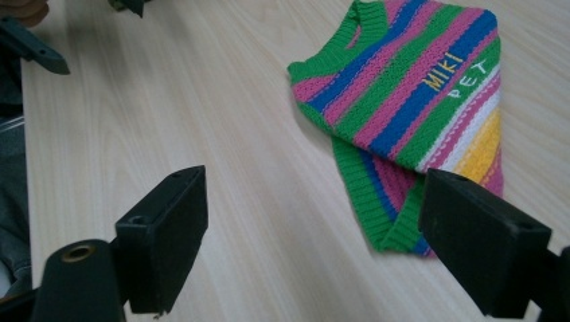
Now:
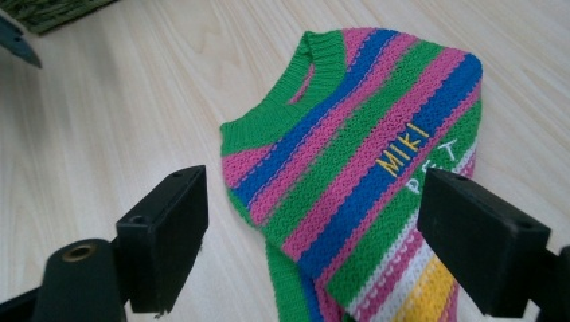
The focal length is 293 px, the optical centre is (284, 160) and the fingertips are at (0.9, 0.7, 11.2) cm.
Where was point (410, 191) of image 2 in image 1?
[453, 97]
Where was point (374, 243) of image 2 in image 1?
[429, 129]
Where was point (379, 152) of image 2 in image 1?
[424, 74]
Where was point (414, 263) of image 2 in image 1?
[463, 139]
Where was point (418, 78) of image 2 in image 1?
[449, 25]
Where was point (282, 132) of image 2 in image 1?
[344, 64]
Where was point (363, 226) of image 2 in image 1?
[419, 119]
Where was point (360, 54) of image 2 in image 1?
[399, 15]
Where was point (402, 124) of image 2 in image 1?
[441, 53]
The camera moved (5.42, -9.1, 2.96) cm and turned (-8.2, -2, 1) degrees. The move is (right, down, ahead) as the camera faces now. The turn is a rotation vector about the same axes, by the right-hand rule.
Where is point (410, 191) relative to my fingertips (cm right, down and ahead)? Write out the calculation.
Match in image 1: (453, 97)
Lens distortion: small
Corrected for the turn = (453, 97) rotated by (8.2, 2, -1) degrees = (473, 46)
Parallax in y = 46 - 191 = -145 px
Pixels from centre = 46 - 160 = -114 px
Depth = (focal length * move down - pixels from centre * move ahead) / parallax = (293 * (-9.1) - (-114) * 2.96) / (-145) = (-2666.3 - (-337.44)) / (-145) = -2328.86 / (-145) = 16.1 cm
Right of the camera = (x - centre x) * depth / focal length = (410 - 284) * 16.1 / 293 = 6.9 cm
Down from the camera = (y - centre y) * depth / focal length = (191 - 160) * 16.1 / 293 = 1.7 cm
Offset = (right, down, depth) - fingertips = (6.9, 1.7, 16.1) - (0.9, 0.7, 11.2) = (6.0, 1.0, 4.9) cm
Is that point where the fingertips would close? no
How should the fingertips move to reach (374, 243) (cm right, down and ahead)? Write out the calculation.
Match in image 1: (429, 129)
Lens distortion: small
Corrected for the turn = (429, 129) rotated by (8.2, 2, -1) degrees = (445, 82)
Parallax in y = 82 - 243 = -161 px
Pixels from centre = 82 - 160 = -78 px
Depth = (focal length * move down - pixels from centre * move ahead) / parallax = (293 * (-9.1) - (-78) * 2.96) / (-161) = (-2666.3 - (-230.88)) / (-161) = -2435.42 / (-161) = 15.1 cm
Right of the camera = (x - centre x) * depth / focal length = (374 - 284) * 15.1 / 293 = 4.6 cm
Down from the camera = (y - centre y) * depth / focal length = (243 - 160) * 15.1 / 293 = 4.3 cm
Offset = (right, down, depth) - fingertips = (4.6, 4.3, 15.1) - (0.9, 0.7, 11.2) = (3.7, 3.6, 3.9) cm
Is that point where the fingertips would close? no
